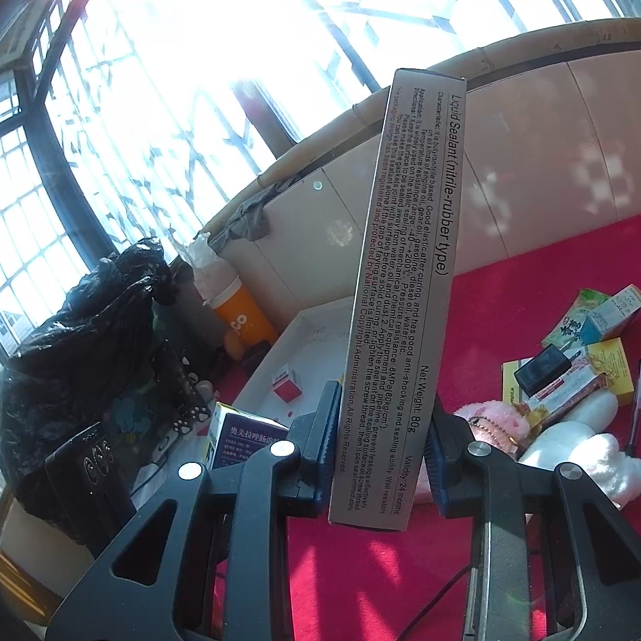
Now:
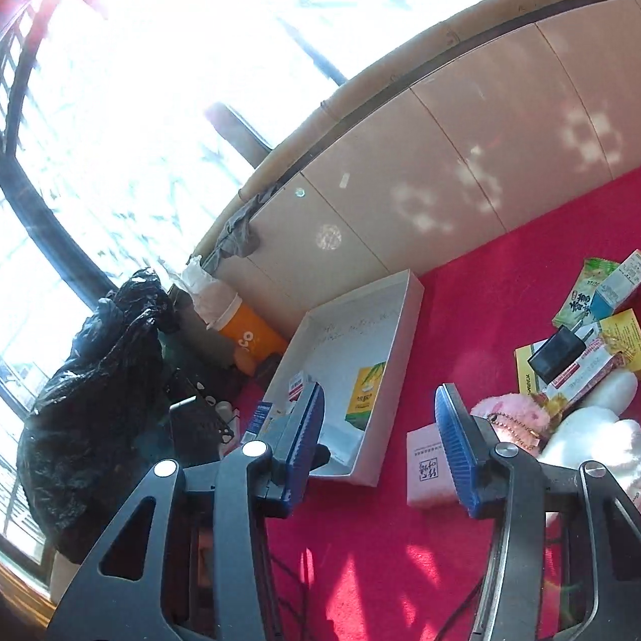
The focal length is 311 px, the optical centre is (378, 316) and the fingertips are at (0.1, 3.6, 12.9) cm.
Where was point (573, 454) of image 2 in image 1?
[550, 461]
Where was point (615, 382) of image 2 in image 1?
[596, 401]
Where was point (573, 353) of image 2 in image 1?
[559, 370]
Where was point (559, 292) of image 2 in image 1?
[552, 317]
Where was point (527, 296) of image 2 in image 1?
[520, 317]
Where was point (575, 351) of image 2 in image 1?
[561, 368]
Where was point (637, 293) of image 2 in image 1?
[626, 324]
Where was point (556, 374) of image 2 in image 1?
[540, 387]
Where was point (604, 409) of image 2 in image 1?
[583, 425]
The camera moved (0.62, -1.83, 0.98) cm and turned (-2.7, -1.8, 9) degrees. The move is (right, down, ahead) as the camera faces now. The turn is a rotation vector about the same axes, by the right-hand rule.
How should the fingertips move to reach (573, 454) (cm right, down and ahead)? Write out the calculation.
Same point in image 1: (550, 461)
Lens distortion: too large to triangulate
Depth ≈ 14.8 cm
Right of the camera ≈ 11.9 cm
Down from the camera ≈ 8.4 cm
From the fingertips = (right, down, depth) - fingertips = (11.9, 8.4, 14.8) - (0.1, 3.6, 12.9) = (11.8, 4.8, 1.9) cm
Between the fingers? no
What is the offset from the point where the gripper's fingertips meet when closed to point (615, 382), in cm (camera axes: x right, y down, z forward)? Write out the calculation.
Same point in image 1: (596, 401)
Lens distortion: too large to triangulate
Depth ≈ 16.4 cm
Right of the camera ≈ 16.3 cm
Down from the camera ≈ 4.6 cm
From the fingertips = (right, down, depth) - fingertips = (16.3, 4.6, 16.4) - (0.1, 3.6, 12.9) = (16.2, 1.0, 3.5) cm
Between the fingers? no
